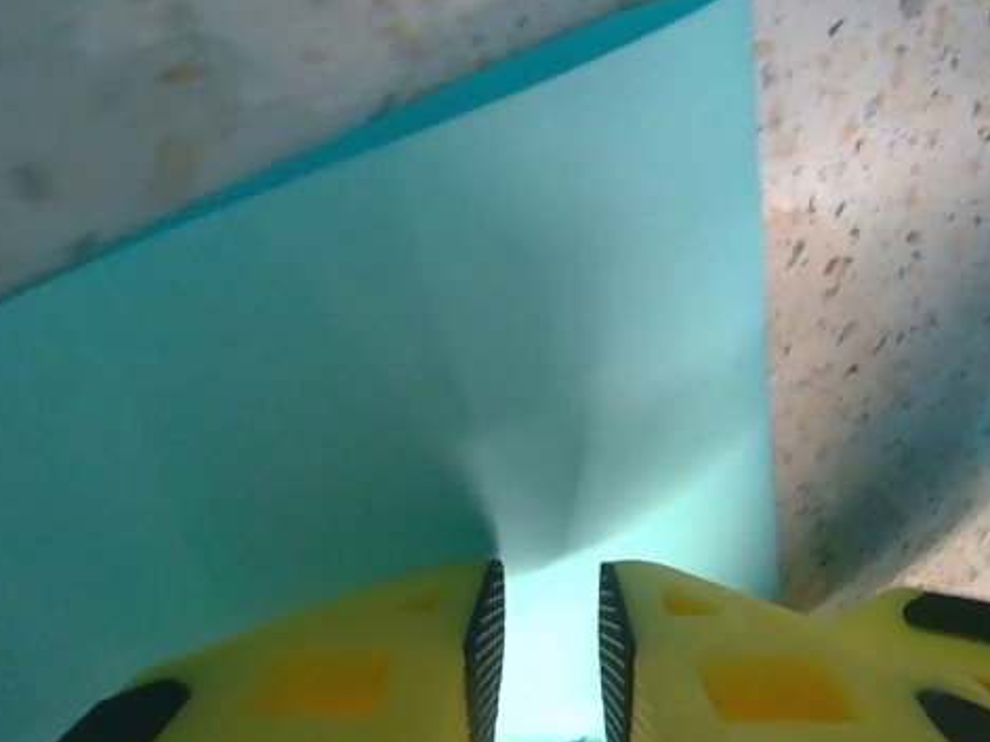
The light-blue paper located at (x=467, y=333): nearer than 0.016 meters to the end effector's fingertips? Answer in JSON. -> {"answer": false}
